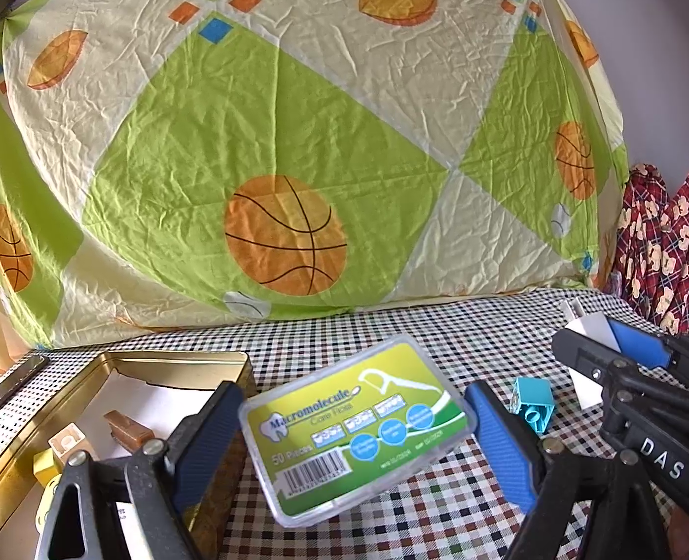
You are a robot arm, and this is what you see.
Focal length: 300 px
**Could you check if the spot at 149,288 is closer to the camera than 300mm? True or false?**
False.

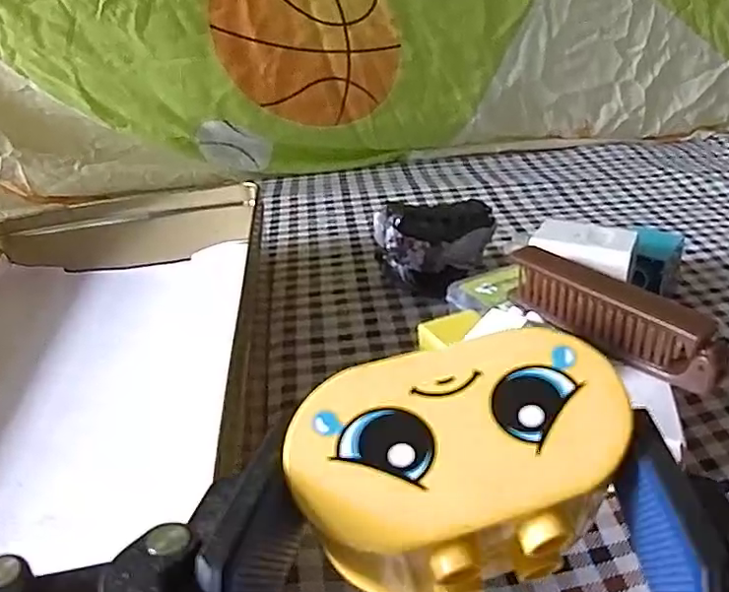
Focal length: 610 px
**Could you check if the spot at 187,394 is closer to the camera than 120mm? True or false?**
False.

